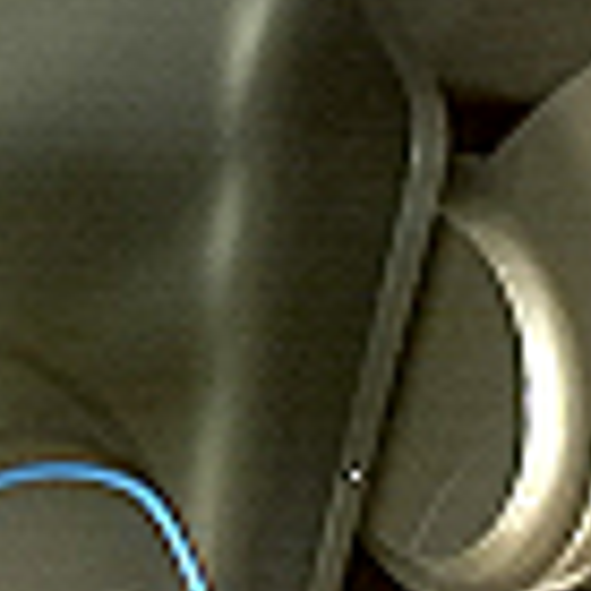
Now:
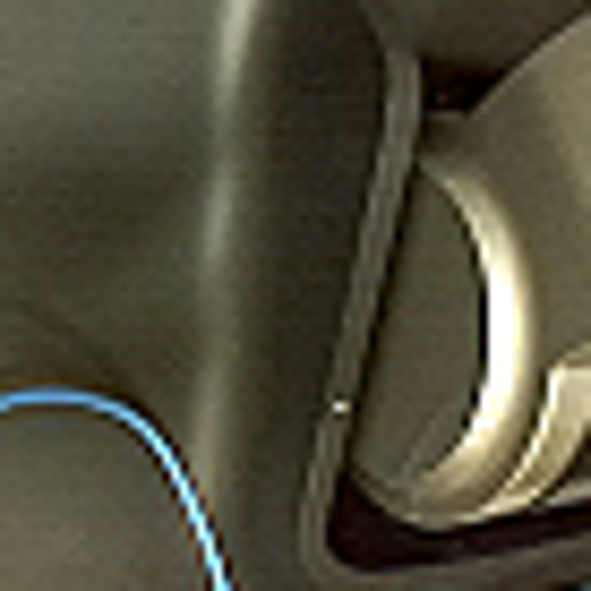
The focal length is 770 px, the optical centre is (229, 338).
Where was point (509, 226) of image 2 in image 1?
[544, 279]
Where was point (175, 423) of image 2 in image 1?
[174, 482]
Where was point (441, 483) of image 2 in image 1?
[476, 563]
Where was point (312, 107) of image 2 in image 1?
[327, 148]
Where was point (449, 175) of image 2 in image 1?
[474, 222]
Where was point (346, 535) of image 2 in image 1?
out of view
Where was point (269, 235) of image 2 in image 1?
[278, 287]
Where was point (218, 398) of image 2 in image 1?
[220, 461]
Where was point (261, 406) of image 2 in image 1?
[267, 470]
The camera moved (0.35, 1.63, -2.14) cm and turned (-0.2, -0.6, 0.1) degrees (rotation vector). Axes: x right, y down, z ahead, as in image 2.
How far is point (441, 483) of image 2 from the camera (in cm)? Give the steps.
In image 1: (476, 563)
Lens distortion: small
With the camera's turn undone = (476, 563) rotated by (0.2, 0.6, -0.1) degrees = (485, 560)
Disparity in y = 560 − 483 = 77 px
Pixels from centre = 560 − 338 = 222 px
Depth = (focal length × move down − pixels from centre × move ahead) / disparity = (770 × 1.63 − 222 × (-2.14)) / 77 = (1255.1 − (-475.08)) / 77 = 1730.18 / 77 = 22.5 cm
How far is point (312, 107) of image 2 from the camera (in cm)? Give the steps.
In image 1: (327, 148)
Lens distortion: small
With the camera's turn undone = (327, 148) rotated by (0.2, 0.6, -0.1) degrees = (335, 145)
Disparity in y = 145 − 107 = 38 px
Pixels from centre = 145 − 338 = -193 px
Depth = (focal length × move down − pixels from centre × move ahead) / disparity = (770 × 1.63 − (-193) × (-2.14)) / 38 = (1255.1 − 413.02) / 38 = 842.08 / 38 = 22.2 cm
